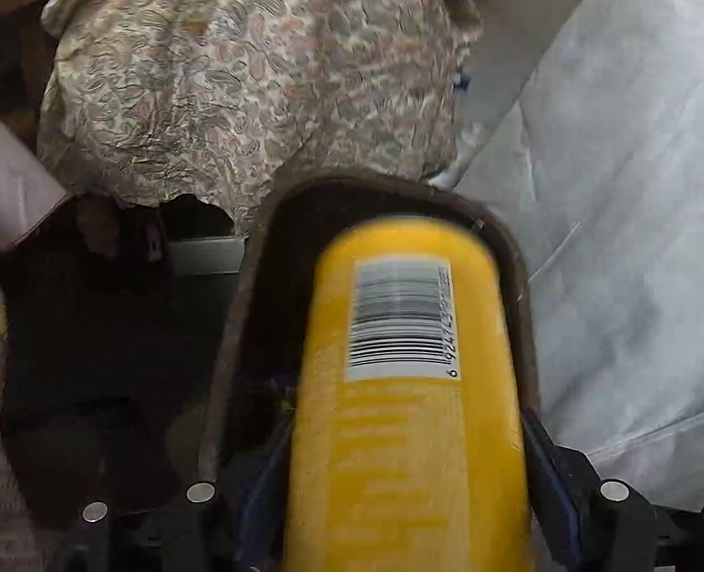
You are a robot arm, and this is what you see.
- the yellow can at (408,429) vs the brown trash bin at (520,294) farther: the brown trash bin
- the spot at (391,552) observed depth: 6.6cm
- the spot at (660,539) depth (from camera): 4.8cm
- the spot at (147,294) camera distance: 78.8cm
- the spot at (115,404) or the spot at (324,191) farther away: the spot at (115,404)
